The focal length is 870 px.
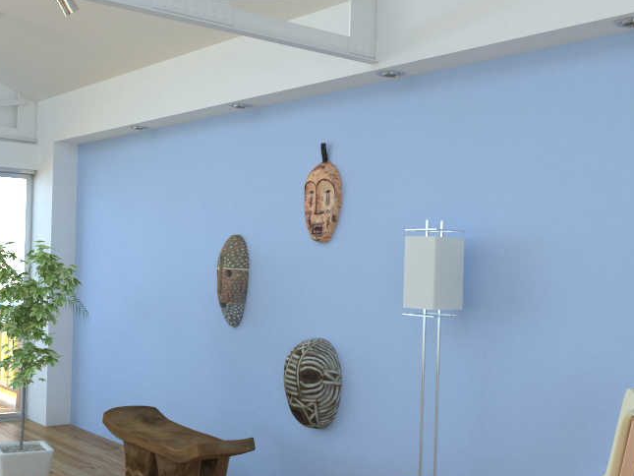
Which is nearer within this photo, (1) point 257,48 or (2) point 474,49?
(2) point 474,49

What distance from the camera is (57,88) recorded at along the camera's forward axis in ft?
21.4

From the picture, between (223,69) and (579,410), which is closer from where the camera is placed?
(579,410)

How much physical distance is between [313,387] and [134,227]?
2334 mm

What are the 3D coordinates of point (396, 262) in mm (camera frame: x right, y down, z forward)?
(371, 113, 4072)

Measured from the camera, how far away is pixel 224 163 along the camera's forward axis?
17.1 feet

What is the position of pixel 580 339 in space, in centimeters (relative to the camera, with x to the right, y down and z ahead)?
(99, 38, 330)

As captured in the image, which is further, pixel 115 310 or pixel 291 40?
pixel 115 310

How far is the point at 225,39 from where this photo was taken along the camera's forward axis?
4.89 meters

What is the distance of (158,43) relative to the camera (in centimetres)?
521

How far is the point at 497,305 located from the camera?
11.8ft

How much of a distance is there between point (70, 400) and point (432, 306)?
13.6 feet

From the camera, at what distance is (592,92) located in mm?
3311

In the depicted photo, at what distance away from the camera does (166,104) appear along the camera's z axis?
539cm

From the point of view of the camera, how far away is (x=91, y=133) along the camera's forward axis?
6.20 metres

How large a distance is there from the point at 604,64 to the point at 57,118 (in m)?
4.58

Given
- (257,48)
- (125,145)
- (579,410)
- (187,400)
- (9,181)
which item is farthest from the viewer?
(9,181)

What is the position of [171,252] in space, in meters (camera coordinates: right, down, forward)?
(-0.95, 0.09, 5.67)

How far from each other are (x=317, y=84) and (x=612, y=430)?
6.96ft

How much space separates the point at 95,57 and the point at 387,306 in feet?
9.32

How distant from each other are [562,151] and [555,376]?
87 cm

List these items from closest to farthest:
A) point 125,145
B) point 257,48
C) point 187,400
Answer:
point 257,48 → point 187,400 → point 125,145

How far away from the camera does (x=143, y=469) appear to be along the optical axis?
14.3 ft
